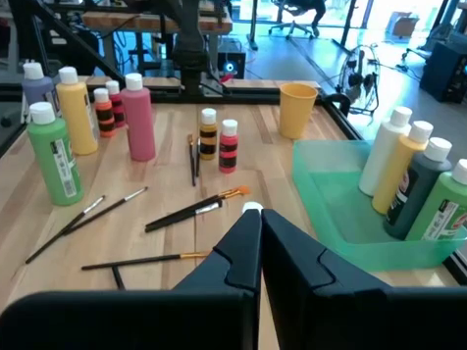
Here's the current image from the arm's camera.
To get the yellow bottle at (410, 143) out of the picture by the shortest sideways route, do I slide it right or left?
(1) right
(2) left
(1) right

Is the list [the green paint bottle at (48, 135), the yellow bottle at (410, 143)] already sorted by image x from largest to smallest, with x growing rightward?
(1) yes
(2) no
(2) no

